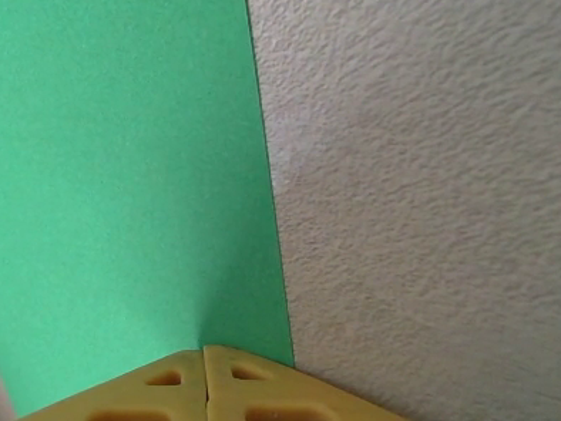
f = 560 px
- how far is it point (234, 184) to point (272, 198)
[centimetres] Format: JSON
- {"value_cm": 0.5}
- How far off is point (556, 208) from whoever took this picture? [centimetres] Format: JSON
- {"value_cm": 5.3}
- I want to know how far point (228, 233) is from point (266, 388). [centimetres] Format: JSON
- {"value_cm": 2.2}
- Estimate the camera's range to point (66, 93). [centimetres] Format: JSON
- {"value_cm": 7.8}
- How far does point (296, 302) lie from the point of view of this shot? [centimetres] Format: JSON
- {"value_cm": 7.6}
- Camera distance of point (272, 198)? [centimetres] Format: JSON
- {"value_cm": 6.9}
